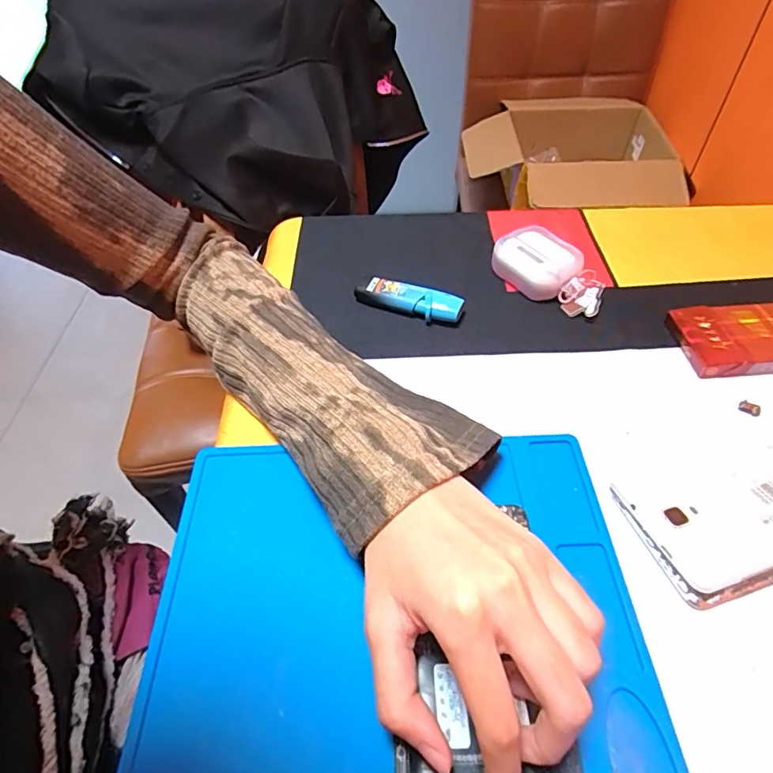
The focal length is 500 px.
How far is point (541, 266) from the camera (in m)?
0.377
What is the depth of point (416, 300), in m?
0.372
